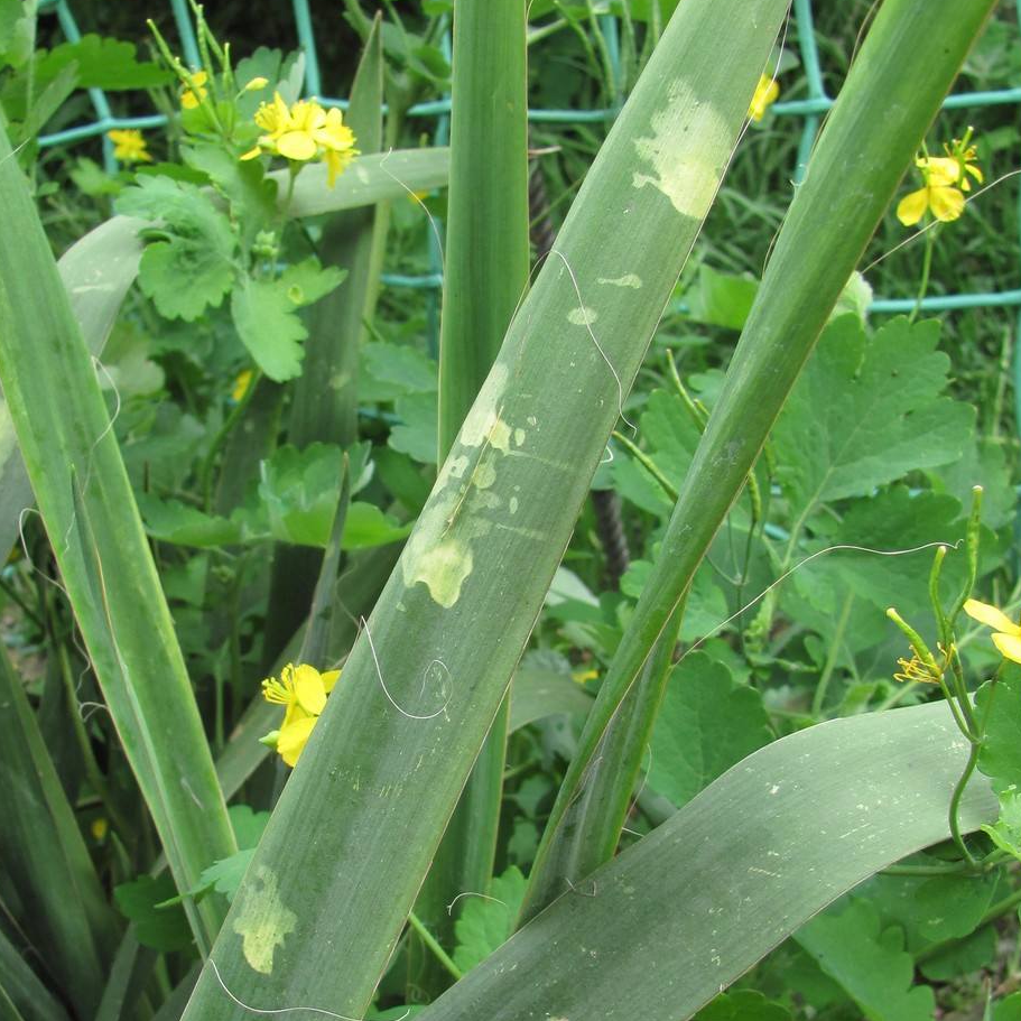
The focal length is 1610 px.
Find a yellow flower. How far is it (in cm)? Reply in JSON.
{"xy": [305, 133], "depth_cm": 47.4}
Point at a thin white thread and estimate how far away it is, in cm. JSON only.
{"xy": [807, 562], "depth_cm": 41.6}
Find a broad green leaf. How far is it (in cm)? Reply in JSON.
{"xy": [354, 290], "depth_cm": 55.7}
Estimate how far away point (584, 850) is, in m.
0.329
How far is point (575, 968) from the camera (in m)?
0.324
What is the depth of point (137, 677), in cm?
37.6
